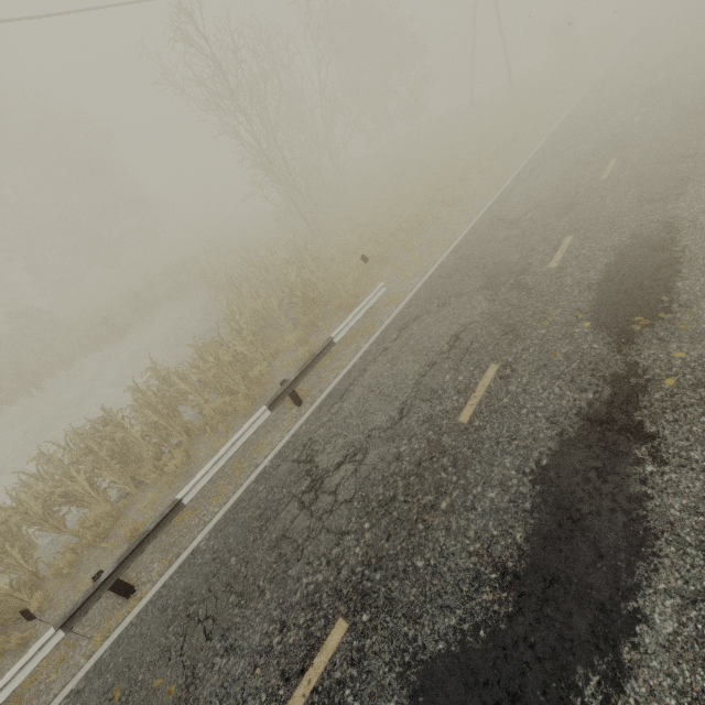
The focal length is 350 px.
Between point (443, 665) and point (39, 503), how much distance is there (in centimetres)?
1007

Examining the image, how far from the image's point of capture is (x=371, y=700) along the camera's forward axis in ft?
13.2

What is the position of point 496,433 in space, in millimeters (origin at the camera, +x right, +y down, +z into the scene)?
(2425, 1366, 5945)

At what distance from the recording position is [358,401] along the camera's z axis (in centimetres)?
803

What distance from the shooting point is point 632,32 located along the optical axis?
91.4 feet

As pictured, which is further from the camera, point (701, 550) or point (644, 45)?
point (644, 45)

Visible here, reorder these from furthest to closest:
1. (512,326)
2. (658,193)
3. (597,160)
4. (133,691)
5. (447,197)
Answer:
(447,197)
(597,160)
(658,193)
(512,326)
(133,691)

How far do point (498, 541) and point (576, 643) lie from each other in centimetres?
121

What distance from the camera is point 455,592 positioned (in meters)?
4.50

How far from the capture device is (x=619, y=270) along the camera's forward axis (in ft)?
25.4

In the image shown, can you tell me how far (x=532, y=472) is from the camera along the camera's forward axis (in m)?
5.23

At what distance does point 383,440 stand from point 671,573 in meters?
4.20

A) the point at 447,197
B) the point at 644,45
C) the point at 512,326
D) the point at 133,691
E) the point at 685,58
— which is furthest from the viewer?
the point at 644,45

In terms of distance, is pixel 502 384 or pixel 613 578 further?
pixel 502 384

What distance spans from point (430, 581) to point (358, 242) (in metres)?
13.6

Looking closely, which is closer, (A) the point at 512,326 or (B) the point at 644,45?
(A) the point at 512,326

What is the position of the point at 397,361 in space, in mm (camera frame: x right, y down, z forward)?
(1080, 227, 8531)

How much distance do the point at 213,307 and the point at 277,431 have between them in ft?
41.7

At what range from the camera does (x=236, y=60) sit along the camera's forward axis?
1307 centimetres

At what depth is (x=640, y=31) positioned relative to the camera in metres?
26.3
